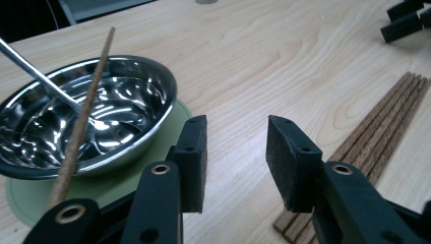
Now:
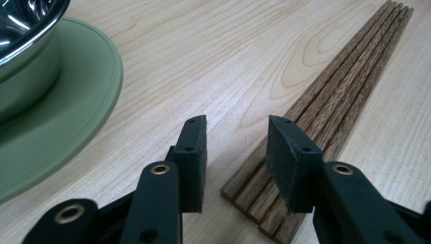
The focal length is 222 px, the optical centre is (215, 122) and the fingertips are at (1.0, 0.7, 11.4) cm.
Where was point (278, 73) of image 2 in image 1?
[313, 135]
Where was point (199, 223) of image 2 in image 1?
out of view
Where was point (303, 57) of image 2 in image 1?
[333, 121]
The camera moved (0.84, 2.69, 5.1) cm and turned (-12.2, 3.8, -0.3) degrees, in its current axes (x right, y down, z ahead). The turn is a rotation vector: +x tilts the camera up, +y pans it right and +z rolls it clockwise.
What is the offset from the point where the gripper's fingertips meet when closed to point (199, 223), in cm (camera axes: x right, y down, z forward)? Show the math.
Same point in image 1: out of view, so can't triangulate
Depth ≈ 11.3 cm
Right of the camera = (x - centre x) * depth / focal length = (199 - 215) * 11.3 / 222 = -0.8 cm
Down from the camera = (y - centre y) * depth / focal length = (223 - 122) * 11.3 / 222 = 5.1 cm
From the fingertips = (right, down, depth) - fingertips = (-0.8, 5.1, 11.3) - (1.0, 0.7, 11.4) = (-1.8, 4.4, -0.1) cm
Between the fingers? no
